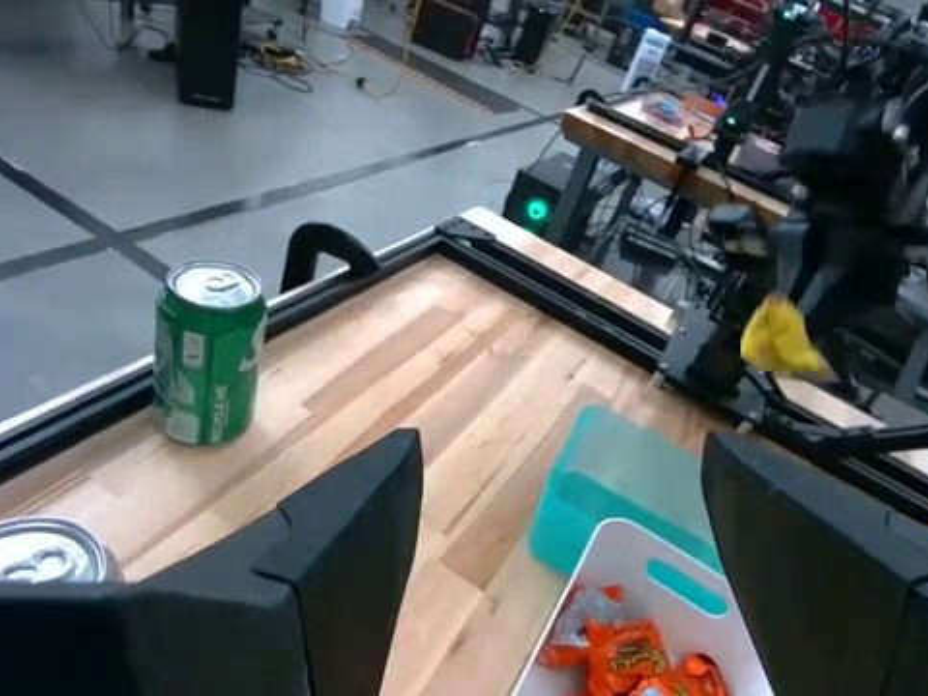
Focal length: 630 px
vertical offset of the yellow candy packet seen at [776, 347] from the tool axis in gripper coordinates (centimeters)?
7.1 cm down.
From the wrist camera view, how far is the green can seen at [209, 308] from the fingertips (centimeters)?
32.8 cm.
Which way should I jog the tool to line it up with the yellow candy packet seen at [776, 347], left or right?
Right.
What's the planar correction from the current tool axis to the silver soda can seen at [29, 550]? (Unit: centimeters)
19.1 cm to the left; 9.3 cm down.
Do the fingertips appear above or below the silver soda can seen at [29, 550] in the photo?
Above.
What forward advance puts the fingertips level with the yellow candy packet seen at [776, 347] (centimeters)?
26.3 cm.
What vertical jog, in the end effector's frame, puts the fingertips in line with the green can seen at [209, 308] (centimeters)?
4.6 cm down.
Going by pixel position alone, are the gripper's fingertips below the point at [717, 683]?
No.
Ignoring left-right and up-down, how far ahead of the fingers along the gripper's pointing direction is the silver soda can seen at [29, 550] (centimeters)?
9.6 cm.
